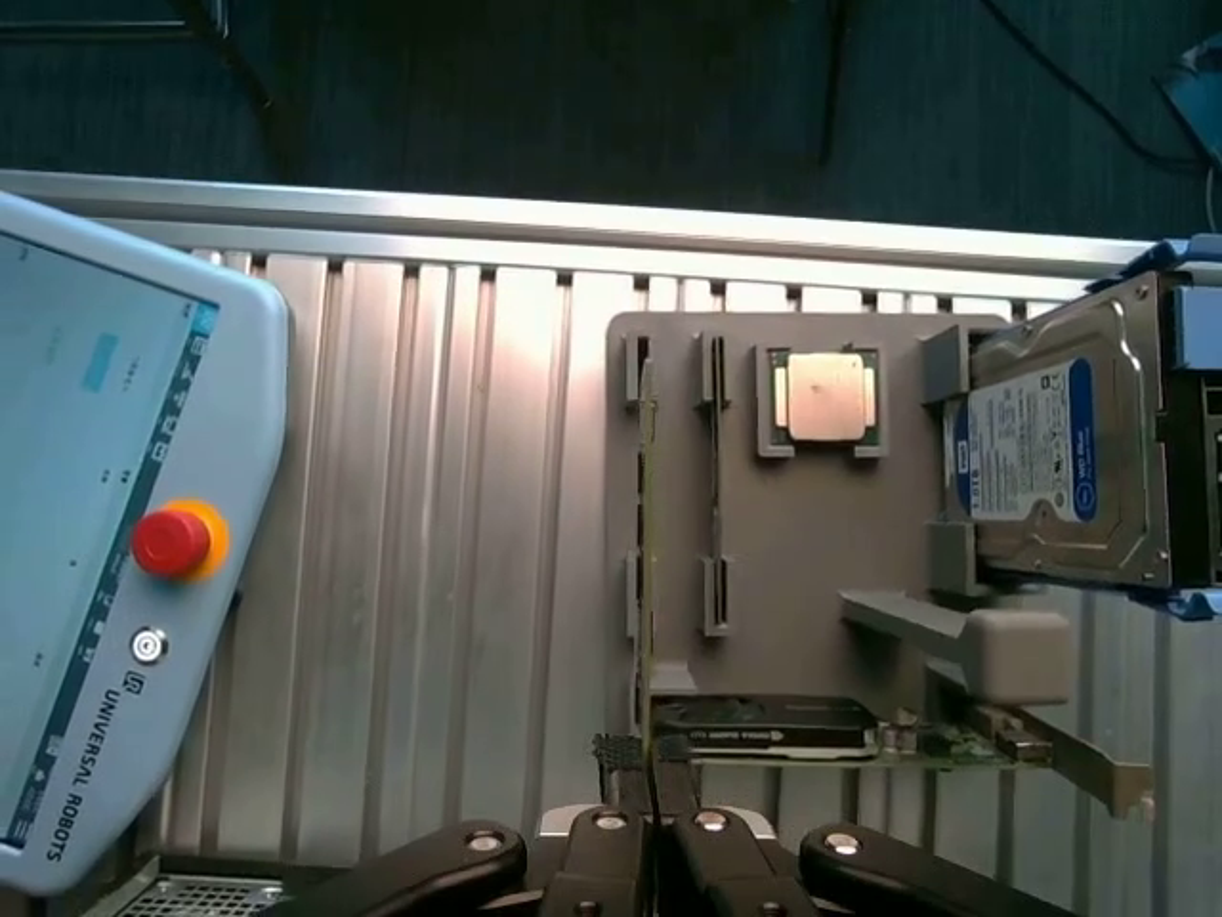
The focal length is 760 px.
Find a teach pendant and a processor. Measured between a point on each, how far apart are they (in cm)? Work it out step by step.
Teach pendant: at (117, 553), depth ~ 34.3 cm
Processor: at (827, 398), depth ~ 36.5 cm
Difference in the image plane ~ 34.0 cm
Depth difference = 36.5 - 34.3 = 2.2 cm
Distance = sqrt(difference in the image plane**2 + depth difference**2) = sqrt(34.0**2 + 2.2**2) = 34.1 cm
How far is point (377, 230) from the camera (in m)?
0.395
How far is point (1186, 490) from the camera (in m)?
0.229
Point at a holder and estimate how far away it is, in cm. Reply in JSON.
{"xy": [800, 574], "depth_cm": 37.3}
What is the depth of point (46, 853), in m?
0.335
